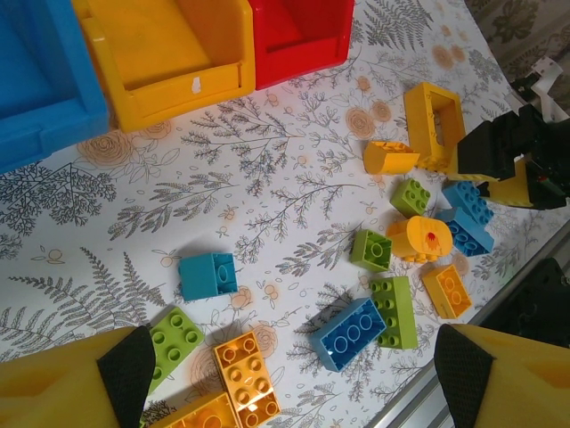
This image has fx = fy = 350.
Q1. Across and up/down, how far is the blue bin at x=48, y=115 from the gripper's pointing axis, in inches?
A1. Left 5.7 in and up 1.4 in.

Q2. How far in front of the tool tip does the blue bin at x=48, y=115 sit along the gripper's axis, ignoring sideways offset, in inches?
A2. About 5.5 in.

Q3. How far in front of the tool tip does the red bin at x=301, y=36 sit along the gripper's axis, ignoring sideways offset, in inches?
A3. About 14.0 in.

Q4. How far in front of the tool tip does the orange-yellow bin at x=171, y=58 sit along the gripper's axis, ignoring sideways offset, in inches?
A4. About 10.6 in.

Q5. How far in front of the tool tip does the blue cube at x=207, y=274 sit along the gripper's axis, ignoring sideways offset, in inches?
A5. About 5.3 in.

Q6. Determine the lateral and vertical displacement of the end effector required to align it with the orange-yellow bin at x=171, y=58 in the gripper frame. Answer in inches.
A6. Left 4.2 in and up 2.5 in.

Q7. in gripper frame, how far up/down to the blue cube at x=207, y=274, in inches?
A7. Down 3.0 in.

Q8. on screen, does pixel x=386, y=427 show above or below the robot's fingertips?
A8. Below.

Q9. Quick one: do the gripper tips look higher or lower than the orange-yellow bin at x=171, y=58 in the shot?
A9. Lower.

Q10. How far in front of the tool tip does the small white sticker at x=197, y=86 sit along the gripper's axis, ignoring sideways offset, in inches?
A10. About 8.6 in.

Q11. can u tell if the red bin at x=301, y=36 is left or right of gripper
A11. Right.

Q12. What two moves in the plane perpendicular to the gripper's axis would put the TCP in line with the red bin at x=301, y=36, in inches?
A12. Right 0.5 in and up 3.3 in.

